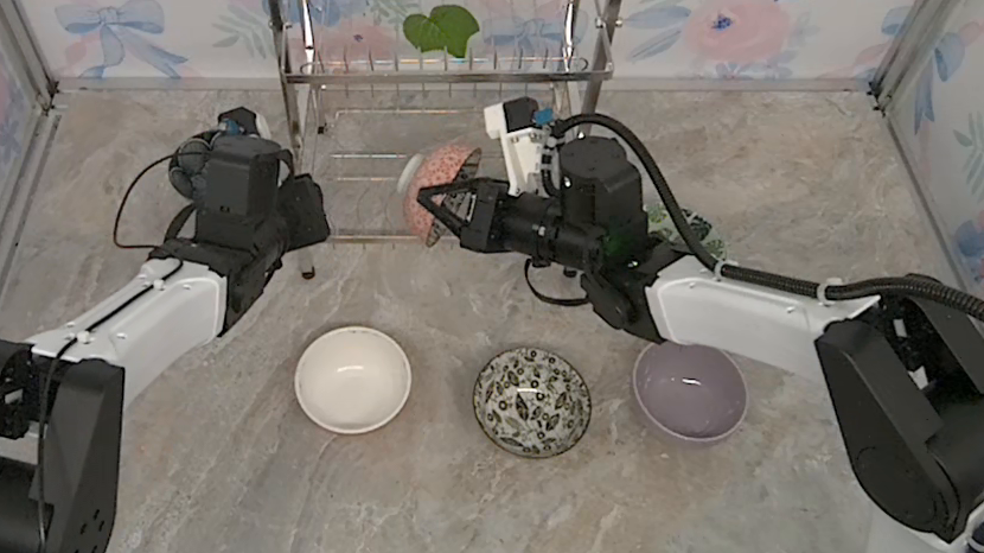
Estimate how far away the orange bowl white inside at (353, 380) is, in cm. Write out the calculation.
Edge pixels: (311, 338), (395, 422)
Physical size ≈ 12.1 cm
Size in pixels = sqrt((395 - 311)^2 + (422 - 338)^2) = 119 px
Focal length ≈ 890 px
Depth = focal length * physical size / size in pixels = 890 * 12.1 / 119 = 90.5 cm
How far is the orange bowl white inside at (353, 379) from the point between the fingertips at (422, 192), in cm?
21.4
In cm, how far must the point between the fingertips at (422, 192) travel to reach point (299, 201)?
12.4
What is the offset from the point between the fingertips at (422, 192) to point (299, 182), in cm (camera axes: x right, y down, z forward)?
-11.8, -1.1, -3.9
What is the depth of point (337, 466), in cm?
89.5
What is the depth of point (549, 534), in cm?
85.4
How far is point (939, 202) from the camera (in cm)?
117.0
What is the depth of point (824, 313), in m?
0.560
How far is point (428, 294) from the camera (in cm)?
102.0
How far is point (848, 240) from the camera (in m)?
1.074
